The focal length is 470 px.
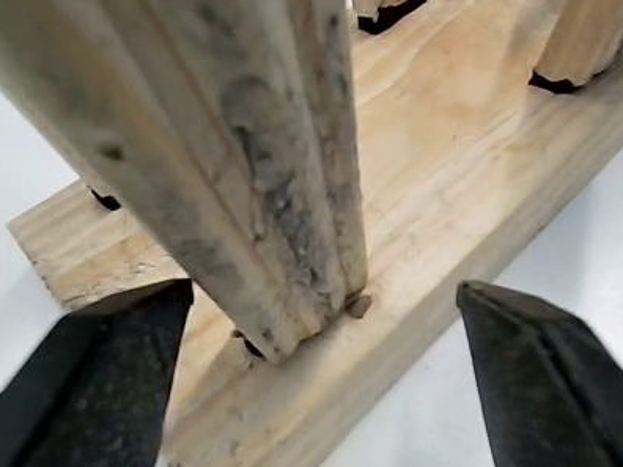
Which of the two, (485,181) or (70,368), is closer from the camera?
(70,368)

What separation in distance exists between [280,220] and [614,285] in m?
0.118

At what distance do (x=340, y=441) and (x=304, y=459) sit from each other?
14 millimetres

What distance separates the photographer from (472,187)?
152mm

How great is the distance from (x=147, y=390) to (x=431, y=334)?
0.287ft

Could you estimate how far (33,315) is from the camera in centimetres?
18.3

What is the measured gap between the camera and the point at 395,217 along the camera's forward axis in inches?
5.71

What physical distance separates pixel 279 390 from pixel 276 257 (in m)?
0.043

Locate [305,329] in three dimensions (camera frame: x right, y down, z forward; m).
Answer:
(-0.001, 0.025, 0.120)

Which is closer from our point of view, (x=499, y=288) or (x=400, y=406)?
(x=499, y=288)

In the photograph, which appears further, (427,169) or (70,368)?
(427,169)

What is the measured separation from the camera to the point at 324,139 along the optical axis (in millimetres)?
84

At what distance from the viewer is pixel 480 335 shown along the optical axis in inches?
3.36

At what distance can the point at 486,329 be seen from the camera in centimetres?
8.2

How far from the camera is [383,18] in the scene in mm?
215

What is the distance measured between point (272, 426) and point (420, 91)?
13.6cm

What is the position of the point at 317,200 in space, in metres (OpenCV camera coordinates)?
(0.001, -0.006, 0.092)

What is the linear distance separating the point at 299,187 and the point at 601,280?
0.115 m

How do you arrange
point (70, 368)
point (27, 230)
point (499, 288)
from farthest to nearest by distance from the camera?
point (27, 230) > point (499, 288) > point (70, 368)

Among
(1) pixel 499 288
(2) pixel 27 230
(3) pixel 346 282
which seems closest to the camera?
(1) pixel 499 288

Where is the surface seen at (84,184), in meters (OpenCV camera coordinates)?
(-0.084, -0.018, 0.177)

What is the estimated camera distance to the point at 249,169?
75 millimetres

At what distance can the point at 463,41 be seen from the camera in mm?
204
